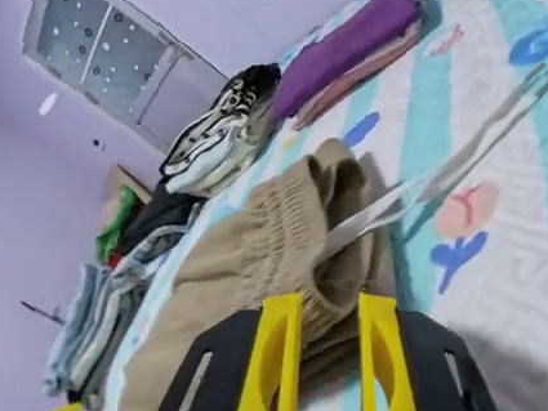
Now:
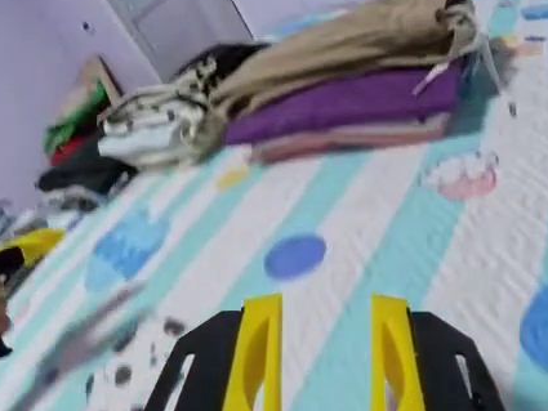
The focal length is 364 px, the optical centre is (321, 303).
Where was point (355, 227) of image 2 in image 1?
[391, 96]
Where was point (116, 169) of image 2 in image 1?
[187, 201]
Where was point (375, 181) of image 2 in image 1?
[392, 76]
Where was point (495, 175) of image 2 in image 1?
[461, 30]
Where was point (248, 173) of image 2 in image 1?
[299, 135]
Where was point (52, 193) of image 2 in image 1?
[136, 248]
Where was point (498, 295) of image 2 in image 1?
[489, 61]
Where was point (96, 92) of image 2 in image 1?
[126, 197]
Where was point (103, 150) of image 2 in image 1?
[171, 189]
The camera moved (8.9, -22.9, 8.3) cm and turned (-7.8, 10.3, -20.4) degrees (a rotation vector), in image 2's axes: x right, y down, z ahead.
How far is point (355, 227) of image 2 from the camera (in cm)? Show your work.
Match in image 1: (391, 96)
Lens distortion: too large to triangulate
Depth by eye ~ 34.2 cm
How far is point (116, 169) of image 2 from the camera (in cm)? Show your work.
Match in image 1: (187, 201)
Lens distortion: too large to triangulate
Depth by eye ~ 73.7 cm
